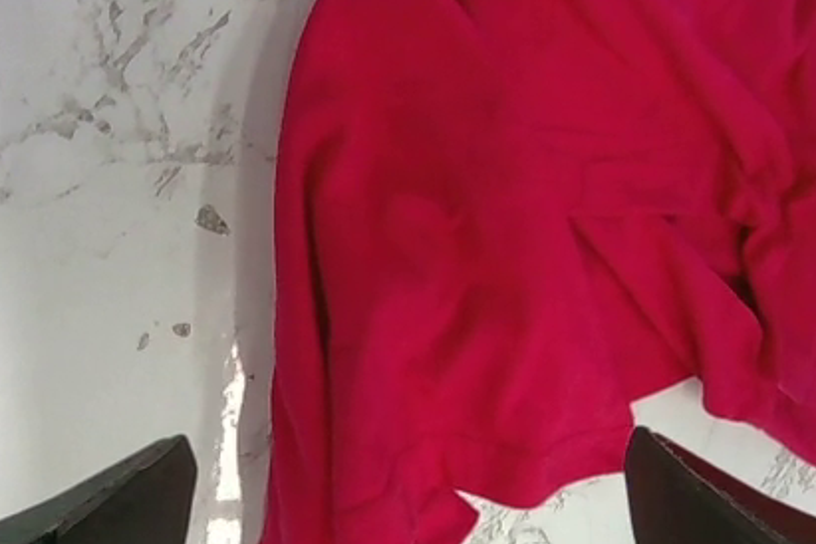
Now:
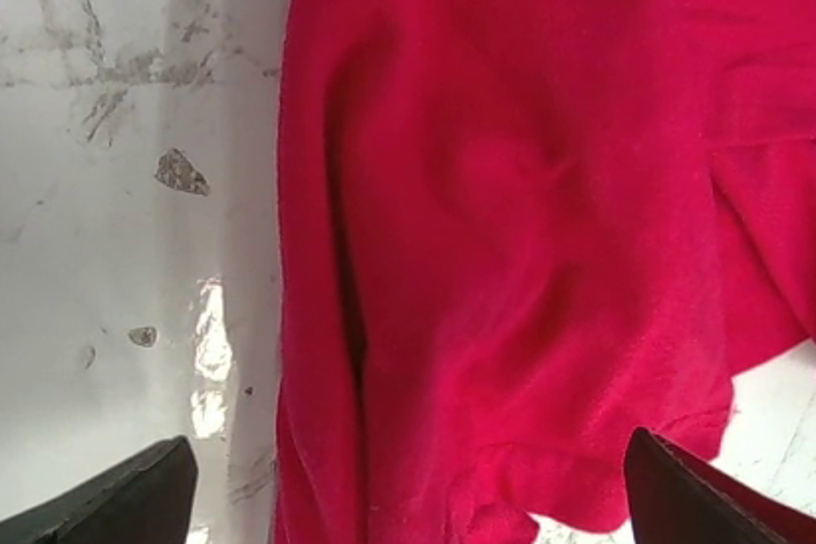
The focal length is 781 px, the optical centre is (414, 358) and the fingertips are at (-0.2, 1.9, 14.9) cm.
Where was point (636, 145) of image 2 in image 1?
[506, 201]
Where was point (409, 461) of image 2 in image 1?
[360, 406]
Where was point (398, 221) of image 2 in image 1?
[350, 248]
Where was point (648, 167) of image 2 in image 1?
[517, 217]
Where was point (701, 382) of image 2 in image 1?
[596, 391]
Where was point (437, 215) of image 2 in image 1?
[376, 246]
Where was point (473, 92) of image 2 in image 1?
[398, 169]
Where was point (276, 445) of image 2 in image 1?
[271, 413]
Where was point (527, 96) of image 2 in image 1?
[432, 172]
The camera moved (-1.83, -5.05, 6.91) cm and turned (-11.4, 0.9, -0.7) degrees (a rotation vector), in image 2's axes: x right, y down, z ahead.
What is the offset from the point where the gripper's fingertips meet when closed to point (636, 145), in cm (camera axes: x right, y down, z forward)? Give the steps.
In image 1: (506, 201)
Lens distortion: small
Corrected for the turn = (506, 201) rotated by (11.4, -0.9, 0.7) degrees = (502, 32)
Disparity in x = 502 - 636 = -134 px
Pixels from centre = 502 - 414 = 88 px
Depth = (focal length * move right - pixels from centre * move ahead) / disparity = (781 * (-1.83) - 88 * 6.91) / (-134) = (-1429.23 - 608.08) / (-134) = -2037.31 / (-134) = 15.2 cm
Right of the camera = (x - centre x) * depth / focal length = (636 - 414) * 15.2 / 781 = 4.3 cm
Down from the camera = (y - centre y) * depth / focal length = (145 - 358) * 15.2 / 781 = -4.1 cm
From the fingertips = (right, down, depth) - fingertips = (4.3, -4.1, 15.2) - (-0.2, 1.9, 14.9) = (4.5, -6.0, 0.3) cm
Between the fingers? no
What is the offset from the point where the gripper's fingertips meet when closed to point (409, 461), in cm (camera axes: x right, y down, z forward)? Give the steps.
In image 1: (360, 406)
Lens distortion: small
Corrected for the turn = (360, 406) rotated by (11.4, -0.9, 0.7) degrees = (348, 249)
Disparity in y = 249 - 461 = -212 px
Pixels from centre = 249 - 358 = -109 px
Depth = (focal length * move down - pixels from centre * move ahead) / disparity = (781 * (-5.05) - (-109) * 6.91) / (-212) = (-3944.05 - (-753.19)) / (-212) = -3190.86 / (-212) = 15.1 cm
Right of the camera = (x - centre x) * depth / focal length = (409 - 414) * 15.1 / 781 = -0.1 cm
Down from the camera = (y - centre y) * depth / focal length = (461 - 358) * 15.1 / 781 = 2.0 cm
From the fingertips = (right, down, depth) - fingertips = (-0.1, 2.0, 15.1) - (-0.2, 1.9, 14.9) = (0.1, 0.1, 0.2) cm
Between the fingers? yes
